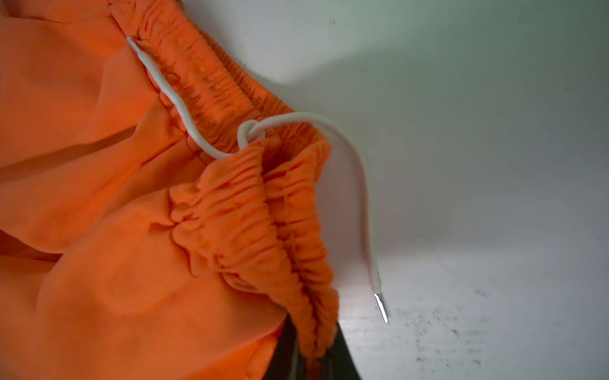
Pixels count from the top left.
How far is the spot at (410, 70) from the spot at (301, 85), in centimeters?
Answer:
6.4 cm
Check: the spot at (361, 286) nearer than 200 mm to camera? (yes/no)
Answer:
yes
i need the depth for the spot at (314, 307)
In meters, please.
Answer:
0.079 m
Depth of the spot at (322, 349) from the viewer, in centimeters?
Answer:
6.8 cm
